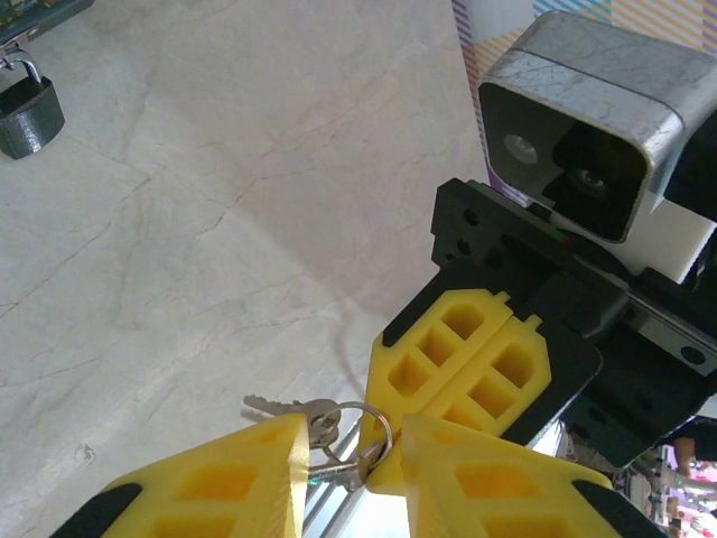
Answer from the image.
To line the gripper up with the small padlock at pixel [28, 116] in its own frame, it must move 4.9 cm up.
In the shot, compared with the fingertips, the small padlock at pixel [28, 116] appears higher.
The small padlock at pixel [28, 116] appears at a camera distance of 19.4 cm.
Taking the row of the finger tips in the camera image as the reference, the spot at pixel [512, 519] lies below it.
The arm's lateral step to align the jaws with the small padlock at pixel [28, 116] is 14.5 cm to the left.
